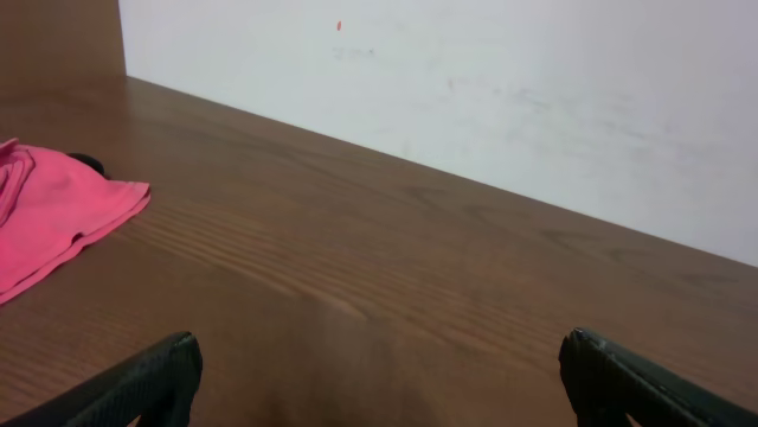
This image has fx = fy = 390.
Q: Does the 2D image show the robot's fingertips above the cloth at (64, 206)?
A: no
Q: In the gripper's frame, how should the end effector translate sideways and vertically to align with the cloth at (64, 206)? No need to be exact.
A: left by 286 mm / down by 73 mm
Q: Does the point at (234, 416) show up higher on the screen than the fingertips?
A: no
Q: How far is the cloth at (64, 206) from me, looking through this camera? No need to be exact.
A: 343 mm
